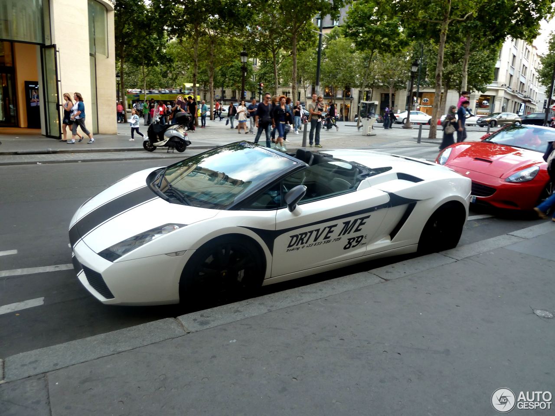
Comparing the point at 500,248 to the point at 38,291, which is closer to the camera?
the point at 38,291

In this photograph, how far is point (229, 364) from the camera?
9.27 ft

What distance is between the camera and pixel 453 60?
47.4m

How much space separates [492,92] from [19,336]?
6713 cm

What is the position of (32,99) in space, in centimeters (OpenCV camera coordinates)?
(-1104, -492, 2084)

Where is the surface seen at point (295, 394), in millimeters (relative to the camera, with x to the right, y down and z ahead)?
(100, 1044, 2578)

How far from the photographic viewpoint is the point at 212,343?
305 centimetres

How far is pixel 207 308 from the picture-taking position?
367 cm

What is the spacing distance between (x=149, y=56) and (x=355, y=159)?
31.8 metres

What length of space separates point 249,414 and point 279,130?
13.5 metres

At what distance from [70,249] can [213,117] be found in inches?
1512

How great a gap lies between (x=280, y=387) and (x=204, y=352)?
1.91ft

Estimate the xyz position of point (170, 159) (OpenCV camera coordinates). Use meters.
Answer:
(-2.93, -1.33, 12.68)

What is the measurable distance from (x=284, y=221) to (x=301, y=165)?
633 mm

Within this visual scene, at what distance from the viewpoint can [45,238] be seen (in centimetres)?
537

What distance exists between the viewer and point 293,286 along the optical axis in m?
4.28

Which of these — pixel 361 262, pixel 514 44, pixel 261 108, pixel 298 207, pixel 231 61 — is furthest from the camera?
pixel 514 44

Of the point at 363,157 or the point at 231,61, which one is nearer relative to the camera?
the point at 363,157

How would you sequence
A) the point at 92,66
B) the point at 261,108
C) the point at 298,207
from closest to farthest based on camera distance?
1. the point at 298,207
2. the point at 261,108
3. the point at 92,66

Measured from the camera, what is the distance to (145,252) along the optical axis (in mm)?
3230

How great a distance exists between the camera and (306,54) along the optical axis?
198 feet

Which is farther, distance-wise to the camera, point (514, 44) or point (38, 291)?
point (514, 44)

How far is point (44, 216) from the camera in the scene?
6355 millimetres
